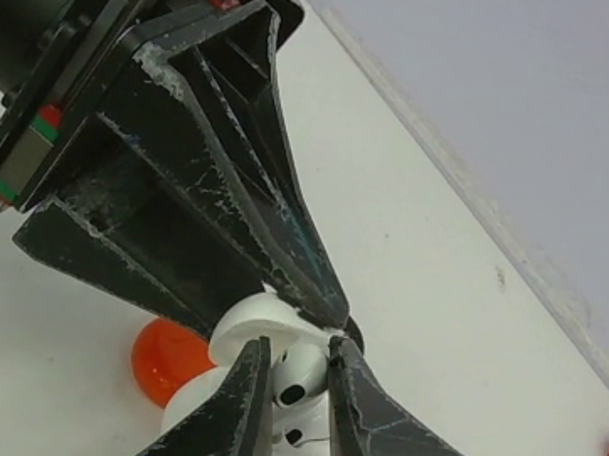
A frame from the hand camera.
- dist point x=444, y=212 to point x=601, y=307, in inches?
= 5.9
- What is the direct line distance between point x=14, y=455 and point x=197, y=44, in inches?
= 6.7
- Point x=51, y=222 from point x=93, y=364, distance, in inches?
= 5.2
